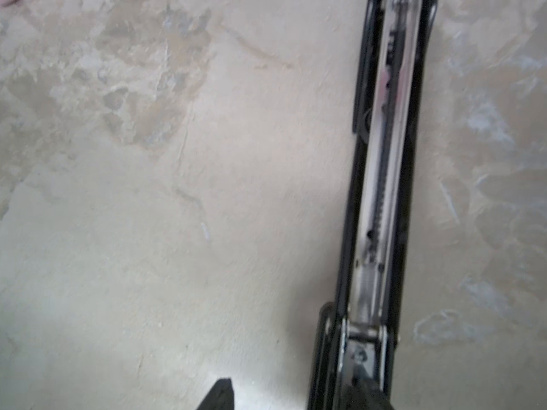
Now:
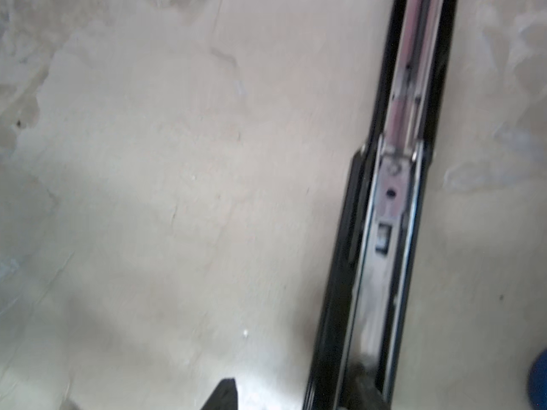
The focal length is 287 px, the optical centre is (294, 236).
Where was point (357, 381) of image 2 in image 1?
on the gripper
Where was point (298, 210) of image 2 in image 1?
[269, 362]
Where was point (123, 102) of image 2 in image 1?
[86, 241]
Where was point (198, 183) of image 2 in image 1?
[165, 331]
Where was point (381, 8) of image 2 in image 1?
[344, 154]
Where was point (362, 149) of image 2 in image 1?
[330, 300]
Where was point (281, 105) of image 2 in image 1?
[248, 250]
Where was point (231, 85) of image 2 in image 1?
[197, 227]
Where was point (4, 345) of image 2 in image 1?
out of view
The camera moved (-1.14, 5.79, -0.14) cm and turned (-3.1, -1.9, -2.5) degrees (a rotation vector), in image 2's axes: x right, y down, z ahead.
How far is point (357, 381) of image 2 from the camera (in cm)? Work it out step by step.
Match in image 1: it moves with the camera, so can't triangulate
Estimated depth ≈ 9.3 cm
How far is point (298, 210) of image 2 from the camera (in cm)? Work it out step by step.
Match in image 1: (269, 362)
Lens distortion: small, but non-square pixels can throw off triangulation
Estimated depth ≈ 13.5 cm
